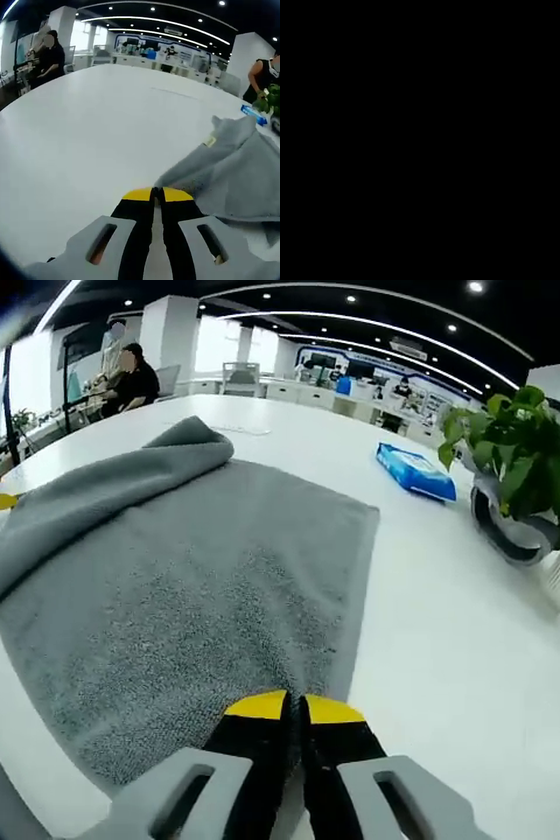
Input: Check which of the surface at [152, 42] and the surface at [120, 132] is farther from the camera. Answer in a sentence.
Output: The more distant is the surface at [152, 42].
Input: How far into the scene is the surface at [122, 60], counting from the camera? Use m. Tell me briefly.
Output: About 2.27 metres.
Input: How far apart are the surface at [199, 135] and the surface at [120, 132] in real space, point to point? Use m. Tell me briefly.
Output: Around 0.16 metres.
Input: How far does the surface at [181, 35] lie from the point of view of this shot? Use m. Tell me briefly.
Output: Close to 3.66 metres.
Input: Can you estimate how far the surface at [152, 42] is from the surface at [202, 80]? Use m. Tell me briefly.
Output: Roughly 3.63 metres in a straight line.
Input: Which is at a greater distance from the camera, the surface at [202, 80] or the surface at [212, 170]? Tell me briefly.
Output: Probably the surface at [202, 80].
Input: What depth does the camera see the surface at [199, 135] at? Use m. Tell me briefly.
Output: 0.24 metres, roughly.
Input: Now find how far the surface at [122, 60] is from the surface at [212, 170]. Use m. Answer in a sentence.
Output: That's roughly 2.80 metres.
